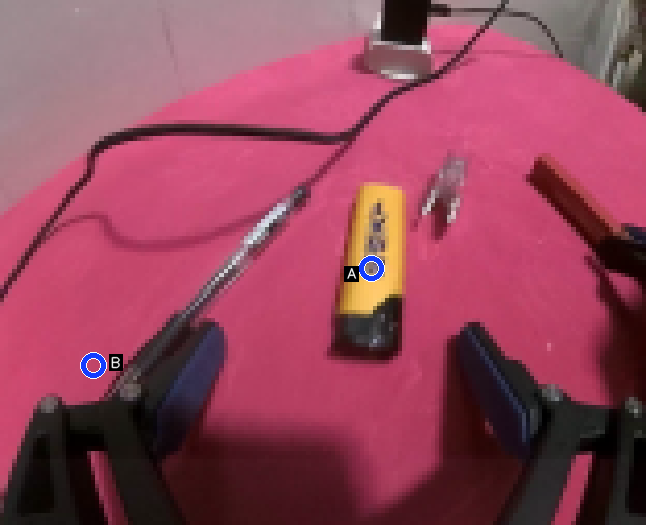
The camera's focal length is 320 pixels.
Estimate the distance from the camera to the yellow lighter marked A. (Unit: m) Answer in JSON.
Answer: {"result_m": 0.122}
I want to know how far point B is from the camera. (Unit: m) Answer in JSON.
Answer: {"result_m": 0.116}
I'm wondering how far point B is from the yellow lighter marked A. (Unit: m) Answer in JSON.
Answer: {"result_m": 0.133}
